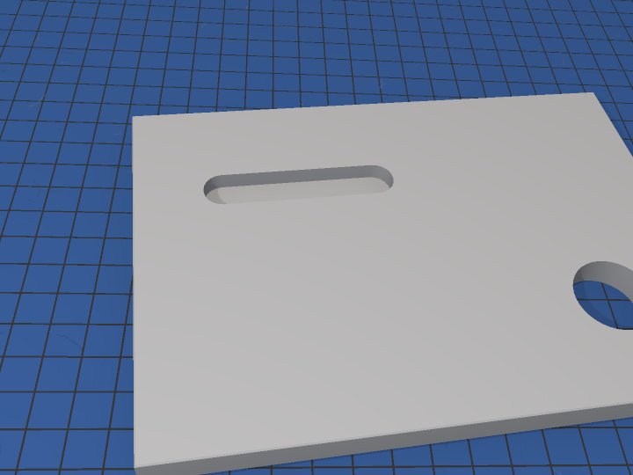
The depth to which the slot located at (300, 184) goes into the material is 7 mm.
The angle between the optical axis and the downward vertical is 39 degrees.
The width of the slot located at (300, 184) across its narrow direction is 16 mm.
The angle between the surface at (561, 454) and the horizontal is 0 degrees.
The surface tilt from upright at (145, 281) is 90 degrees.
